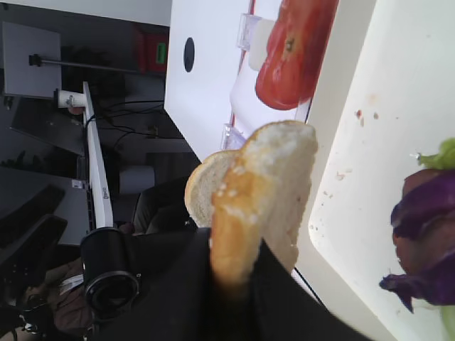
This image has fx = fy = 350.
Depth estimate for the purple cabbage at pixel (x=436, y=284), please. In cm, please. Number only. 14.9
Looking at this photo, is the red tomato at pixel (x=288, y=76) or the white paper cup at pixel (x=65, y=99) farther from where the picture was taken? white paper cup
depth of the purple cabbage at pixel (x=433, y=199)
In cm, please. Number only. 15.6
